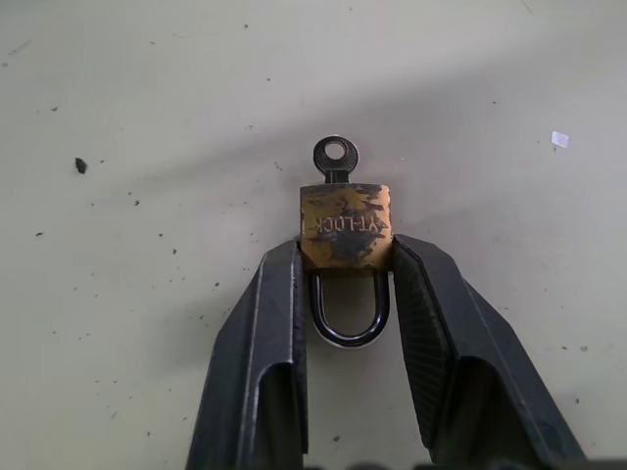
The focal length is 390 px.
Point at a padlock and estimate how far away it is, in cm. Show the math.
Pixel: (345, 215)
Endpoints: (346, 139), (346, 347)
Size in the image = 347 - 139 = 208 px
True size ≈ 5.2 cm
Depth = focal length · true size / size in the image = 390 · 5.2 / 208 = 9.8 cm
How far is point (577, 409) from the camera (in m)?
0.10
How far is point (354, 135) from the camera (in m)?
0.12
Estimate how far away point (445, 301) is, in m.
0.07
